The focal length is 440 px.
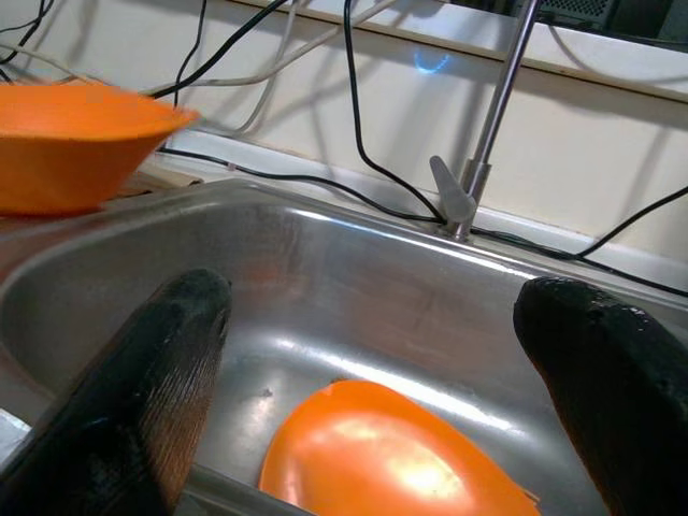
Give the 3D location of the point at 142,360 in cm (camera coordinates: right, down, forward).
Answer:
(-2.9, 1.6, 6.1)

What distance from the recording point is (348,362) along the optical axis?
0.485 m

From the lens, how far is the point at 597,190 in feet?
1.637

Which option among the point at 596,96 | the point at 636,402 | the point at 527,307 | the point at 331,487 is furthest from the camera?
the point at 596,96

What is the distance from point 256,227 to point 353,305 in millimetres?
138

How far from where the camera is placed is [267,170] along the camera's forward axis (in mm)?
559

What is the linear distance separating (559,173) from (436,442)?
334mm

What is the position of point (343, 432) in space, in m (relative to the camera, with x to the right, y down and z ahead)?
(-0.001, 0.167, 0.390)

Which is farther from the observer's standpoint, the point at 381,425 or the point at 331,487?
the point at 381,425

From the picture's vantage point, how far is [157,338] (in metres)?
0.065

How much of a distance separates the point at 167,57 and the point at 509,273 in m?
0.506

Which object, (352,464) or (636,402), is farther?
(352,464)

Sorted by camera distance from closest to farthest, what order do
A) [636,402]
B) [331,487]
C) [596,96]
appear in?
[636,402]
[331,487]
[596,96]

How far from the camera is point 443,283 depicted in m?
0.457

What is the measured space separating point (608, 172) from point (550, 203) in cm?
7.0

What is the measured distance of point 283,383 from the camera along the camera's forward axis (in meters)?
0.451

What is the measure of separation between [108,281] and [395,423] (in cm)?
28.6

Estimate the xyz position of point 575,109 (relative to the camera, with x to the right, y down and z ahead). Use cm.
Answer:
(26.1, -16.0, 48.0)

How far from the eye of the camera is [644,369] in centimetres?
6.3

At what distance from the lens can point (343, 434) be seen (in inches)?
15.28

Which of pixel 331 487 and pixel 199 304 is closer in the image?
pixel 199 304

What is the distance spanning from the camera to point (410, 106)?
519mm

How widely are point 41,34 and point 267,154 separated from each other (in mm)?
359
